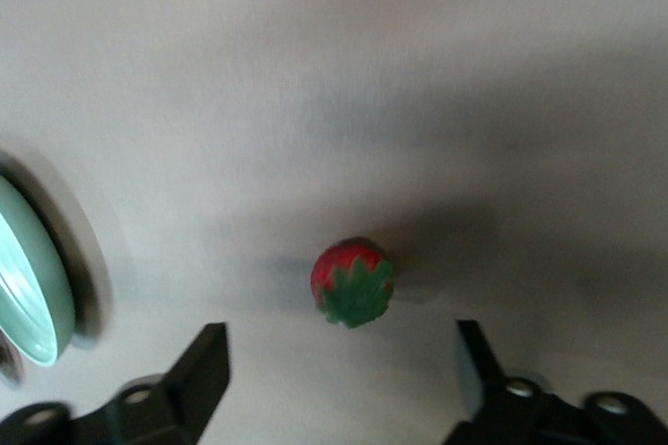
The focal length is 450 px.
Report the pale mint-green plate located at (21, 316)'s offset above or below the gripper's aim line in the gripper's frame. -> The gripper should go 9.6 cm down.
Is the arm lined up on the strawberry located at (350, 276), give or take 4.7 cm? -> yep
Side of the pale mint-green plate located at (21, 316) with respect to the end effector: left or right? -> I'd say left.
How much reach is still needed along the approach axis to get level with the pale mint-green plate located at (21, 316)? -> About 23.2 cm along the axis.
